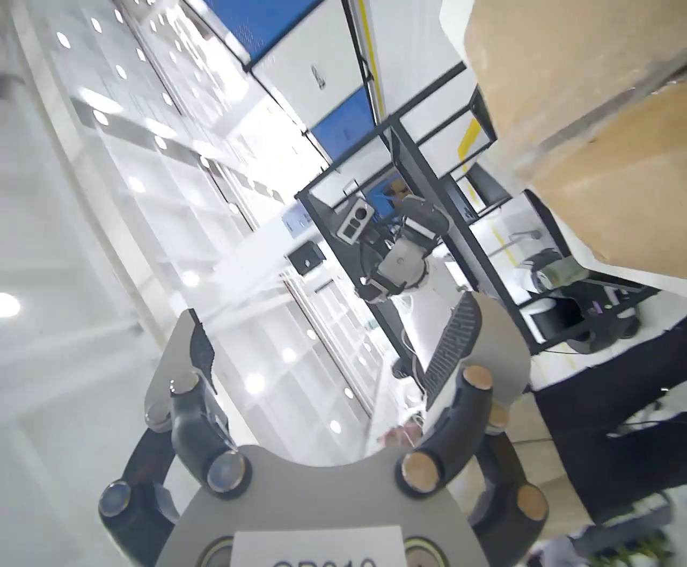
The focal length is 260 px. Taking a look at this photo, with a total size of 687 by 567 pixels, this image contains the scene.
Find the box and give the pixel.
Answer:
(579, 107)

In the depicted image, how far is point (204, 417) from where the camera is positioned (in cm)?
7.0

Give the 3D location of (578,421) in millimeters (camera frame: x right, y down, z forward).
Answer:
(603, 324, 601)

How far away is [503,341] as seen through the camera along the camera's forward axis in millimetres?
81

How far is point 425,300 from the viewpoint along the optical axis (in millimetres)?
437

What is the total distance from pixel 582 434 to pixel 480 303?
0.826m

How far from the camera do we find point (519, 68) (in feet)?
0.496

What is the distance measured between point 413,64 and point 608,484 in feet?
7.714

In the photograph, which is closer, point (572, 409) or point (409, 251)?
point (409, 251)

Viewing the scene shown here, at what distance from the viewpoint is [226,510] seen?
0.168 feet

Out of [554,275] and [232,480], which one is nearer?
[232,480]

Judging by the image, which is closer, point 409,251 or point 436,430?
point 436,430

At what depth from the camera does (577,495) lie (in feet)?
1.737

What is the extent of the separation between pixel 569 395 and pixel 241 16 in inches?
98.15

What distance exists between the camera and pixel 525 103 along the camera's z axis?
0.162 m

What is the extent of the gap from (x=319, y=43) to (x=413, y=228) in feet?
8.235

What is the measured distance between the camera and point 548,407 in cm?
65.7

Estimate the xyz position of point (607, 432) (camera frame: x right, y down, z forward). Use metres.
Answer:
(0.648, 0.335, 0.562)
